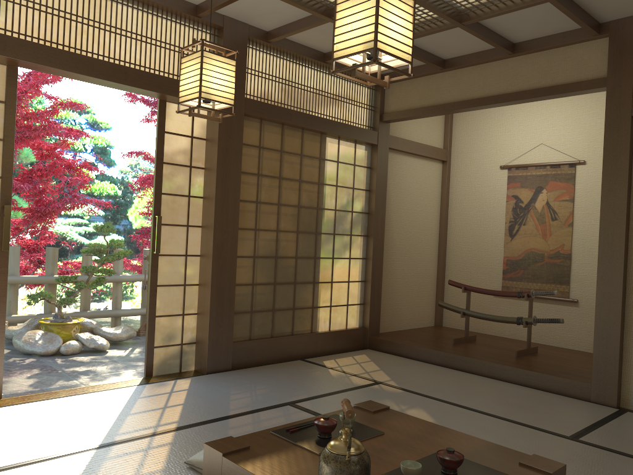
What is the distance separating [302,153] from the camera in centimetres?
535

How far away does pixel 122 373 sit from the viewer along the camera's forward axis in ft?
15.9

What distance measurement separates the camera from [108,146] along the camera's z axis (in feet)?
33.6

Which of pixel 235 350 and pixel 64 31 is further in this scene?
pixel 235 350

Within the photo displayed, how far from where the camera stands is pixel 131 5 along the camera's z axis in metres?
4.11

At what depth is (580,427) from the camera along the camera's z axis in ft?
12.0

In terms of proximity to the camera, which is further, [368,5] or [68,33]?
[68,33]

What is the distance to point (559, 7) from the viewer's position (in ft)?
12.8

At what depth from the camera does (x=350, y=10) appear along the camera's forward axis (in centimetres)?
204

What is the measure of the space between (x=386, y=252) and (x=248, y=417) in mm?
3157

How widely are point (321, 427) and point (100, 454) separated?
133 cm

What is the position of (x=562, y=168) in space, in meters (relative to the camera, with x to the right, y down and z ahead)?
(2.66, -0.75, 5.93)

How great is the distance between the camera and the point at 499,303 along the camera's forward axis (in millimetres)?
6421

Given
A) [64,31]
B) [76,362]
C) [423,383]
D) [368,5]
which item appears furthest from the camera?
[76,362]

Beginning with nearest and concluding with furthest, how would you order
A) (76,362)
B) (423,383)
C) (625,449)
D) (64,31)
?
(625,449) < (64,31) < (423,383) < (76,362)

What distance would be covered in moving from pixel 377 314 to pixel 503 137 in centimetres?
257

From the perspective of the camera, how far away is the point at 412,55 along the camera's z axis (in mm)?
2088

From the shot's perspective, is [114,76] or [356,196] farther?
[356,196]

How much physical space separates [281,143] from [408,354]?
2472 mm

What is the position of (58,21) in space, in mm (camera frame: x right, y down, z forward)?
(-1768, -1480, 3755)

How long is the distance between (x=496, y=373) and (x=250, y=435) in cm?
324

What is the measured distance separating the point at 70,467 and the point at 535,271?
16.6 feet

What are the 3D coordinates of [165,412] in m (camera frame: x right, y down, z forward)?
(-0.97, 1.13, 3.54)
